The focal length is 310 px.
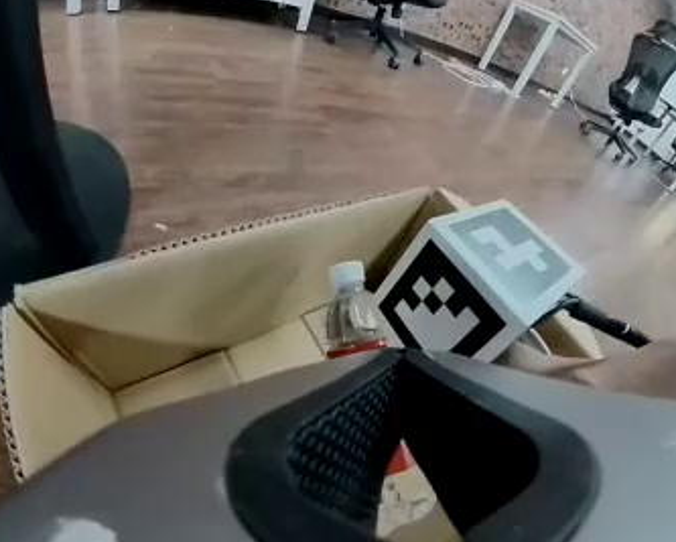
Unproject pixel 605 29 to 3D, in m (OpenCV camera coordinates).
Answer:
(3.296, -2.882, 2.079)

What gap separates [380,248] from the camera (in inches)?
15.85

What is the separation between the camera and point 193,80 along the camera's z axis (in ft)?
2.482

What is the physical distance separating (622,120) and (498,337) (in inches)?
126.65

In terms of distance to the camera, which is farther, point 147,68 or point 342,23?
point 342,23

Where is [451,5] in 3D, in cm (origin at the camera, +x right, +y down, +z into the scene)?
(87.2, -216.2, 176.3)

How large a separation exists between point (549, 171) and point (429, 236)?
4.485ft

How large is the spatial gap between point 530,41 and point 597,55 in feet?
4.779

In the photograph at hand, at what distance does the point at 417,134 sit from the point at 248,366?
852 mm

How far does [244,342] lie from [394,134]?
2.459 feet

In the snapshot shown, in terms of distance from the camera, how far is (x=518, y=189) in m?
0.888

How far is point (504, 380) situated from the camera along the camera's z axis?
0.079 m

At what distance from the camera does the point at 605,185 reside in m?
1.265

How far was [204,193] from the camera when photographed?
53.6 cm

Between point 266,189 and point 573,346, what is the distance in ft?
1.813

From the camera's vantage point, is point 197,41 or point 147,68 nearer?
point 147,68

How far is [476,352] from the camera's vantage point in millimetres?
118

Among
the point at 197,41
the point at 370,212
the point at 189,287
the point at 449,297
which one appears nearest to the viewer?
the point at 449,297

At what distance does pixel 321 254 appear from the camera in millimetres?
329

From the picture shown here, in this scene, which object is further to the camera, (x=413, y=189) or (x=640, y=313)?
(x=640, y=313)

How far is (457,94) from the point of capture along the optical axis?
1381mm

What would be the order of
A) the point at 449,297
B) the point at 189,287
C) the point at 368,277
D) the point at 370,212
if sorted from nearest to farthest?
the point at 449,297 < the point at 189,287 < the point at 370,212 < the point at 368,277

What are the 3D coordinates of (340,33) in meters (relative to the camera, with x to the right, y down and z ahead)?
(-0.041, -1.457, 1.535)
